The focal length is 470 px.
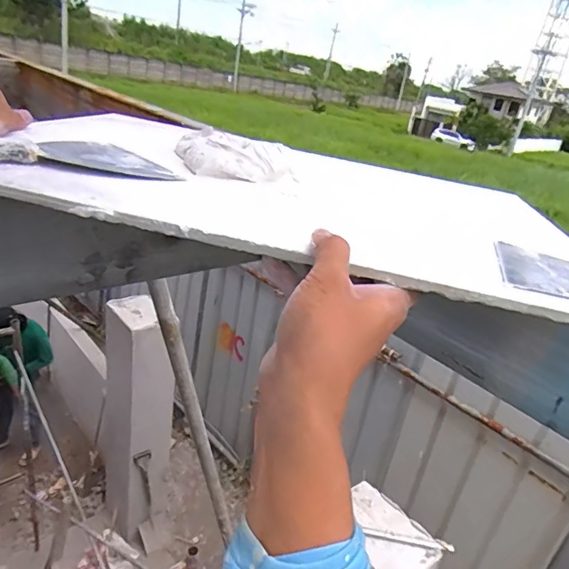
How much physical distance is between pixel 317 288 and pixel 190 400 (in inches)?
50.88

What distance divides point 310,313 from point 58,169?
25.5 centimetres

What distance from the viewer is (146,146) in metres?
0.737

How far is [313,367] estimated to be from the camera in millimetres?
256

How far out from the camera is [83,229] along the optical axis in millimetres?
491

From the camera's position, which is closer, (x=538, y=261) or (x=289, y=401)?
(x=289, y=401)

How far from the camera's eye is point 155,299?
1268mm

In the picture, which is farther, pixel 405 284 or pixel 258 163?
pixel 258 163

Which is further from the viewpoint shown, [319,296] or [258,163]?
[258,163]

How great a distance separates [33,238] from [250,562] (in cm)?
36.7

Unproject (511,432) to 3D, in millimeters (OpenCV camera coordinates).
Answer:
(1238, 804, 2570)

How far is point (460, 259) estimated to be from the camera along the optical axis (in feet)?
2.056

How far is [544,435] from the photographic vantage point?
246.6 cm

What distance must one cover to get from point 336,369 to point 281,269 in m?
0.097

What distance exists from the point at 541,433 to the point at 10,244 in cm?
270.2

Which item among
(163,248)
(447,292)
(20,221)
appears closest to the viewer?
(447,292)

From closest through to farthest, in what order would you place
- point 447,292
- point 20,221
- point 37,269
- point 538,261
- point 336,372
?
point 336,372
point 447,292
point 538,261
point 20,221
point 37,269

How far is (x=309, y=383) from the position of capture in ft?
0.838

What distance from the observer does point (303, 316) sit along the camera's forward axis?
26.3 cm

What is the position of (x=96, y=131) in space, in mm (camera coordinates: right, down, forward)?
(-271, -220, 679)

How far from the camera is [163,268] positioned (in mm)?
605

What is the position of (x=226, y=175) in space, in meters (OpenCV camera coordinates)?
(-0.056, -0.105, 0.451)
